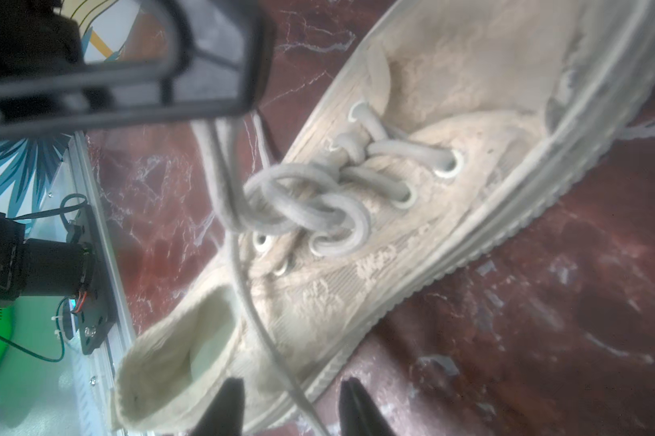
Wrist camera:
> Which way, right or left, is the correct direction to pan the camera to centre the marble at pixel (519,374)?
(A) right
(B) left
(A)
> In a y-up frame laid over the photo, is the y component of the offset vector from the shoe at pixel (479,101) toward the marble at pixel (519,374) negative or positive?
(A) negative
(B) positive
(A)
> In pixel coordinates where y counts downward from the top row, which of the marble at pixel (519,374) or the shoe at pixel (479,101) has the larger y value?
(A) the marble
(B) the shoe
(A)
